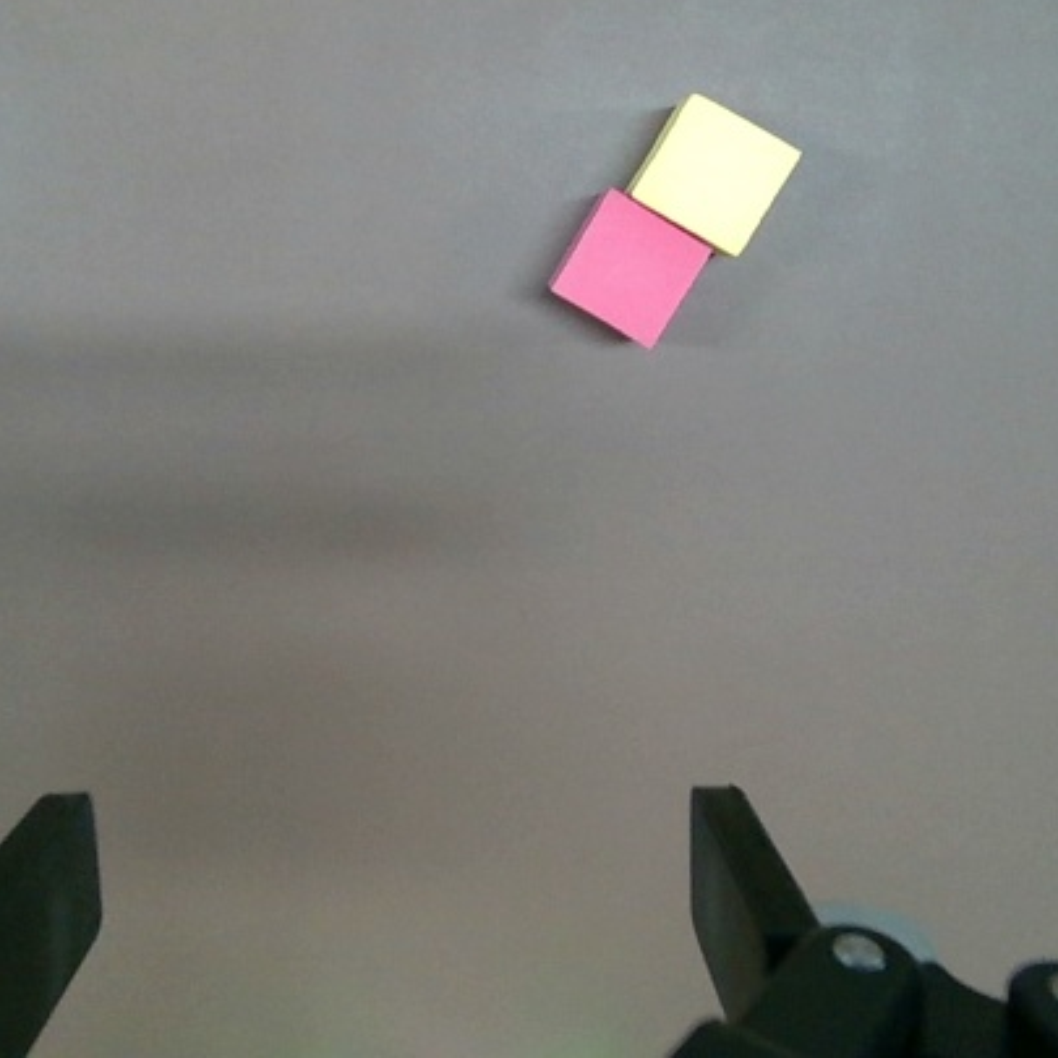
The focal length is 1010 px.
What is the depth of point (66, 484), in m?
0.612
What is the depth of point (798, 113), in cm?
54.3
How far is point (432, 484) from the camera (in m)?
0.597
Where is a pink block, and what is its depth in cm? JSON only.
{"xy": [628, 272], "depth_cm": 51.1}
